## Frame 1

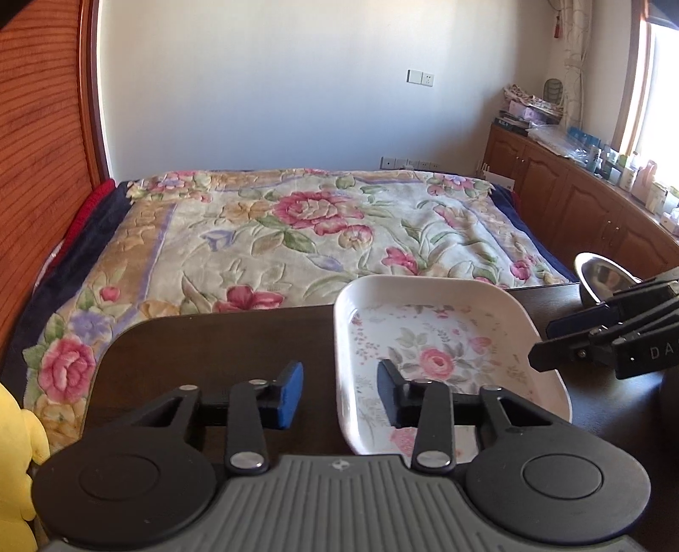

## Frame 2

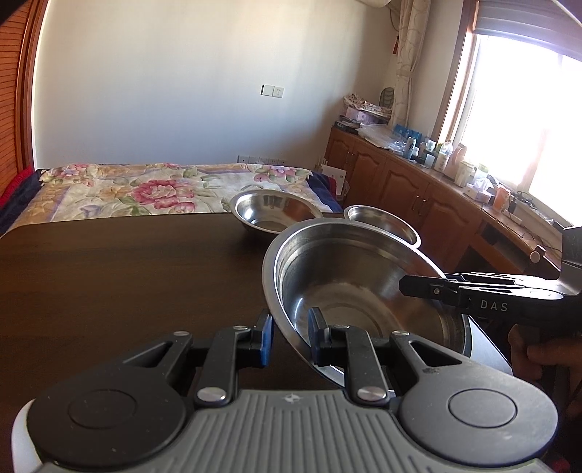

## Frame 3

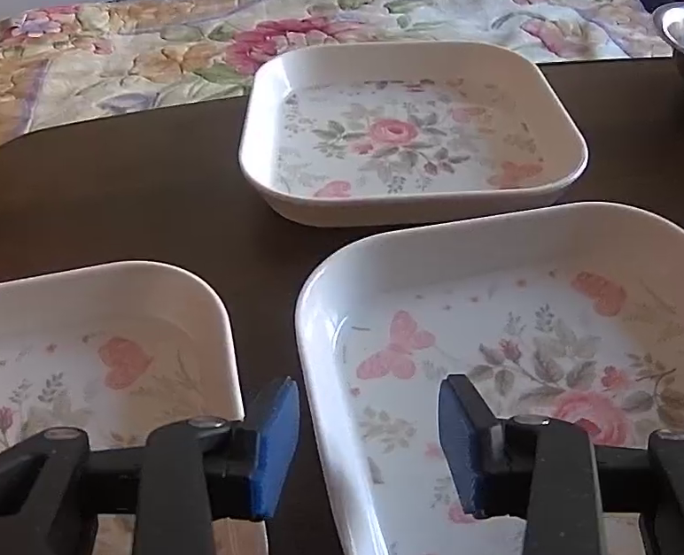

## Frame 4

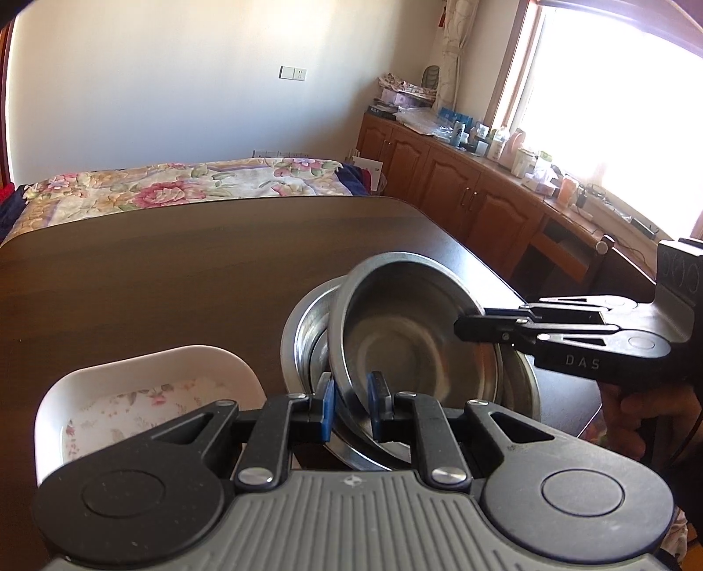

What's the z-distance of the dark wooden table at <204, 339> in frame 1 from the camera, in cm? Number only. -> 20.1
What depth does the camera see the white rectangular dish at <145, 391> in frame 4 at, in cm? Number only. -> 18.3
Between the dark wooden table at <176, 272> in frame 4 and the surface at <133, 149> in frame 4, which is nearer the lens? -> dark wooden table at <176, 272> in frame 4
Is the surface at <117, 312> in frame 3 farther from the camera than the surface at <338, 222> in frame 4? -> No
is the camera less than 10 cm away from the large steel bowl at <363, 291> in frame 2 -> No
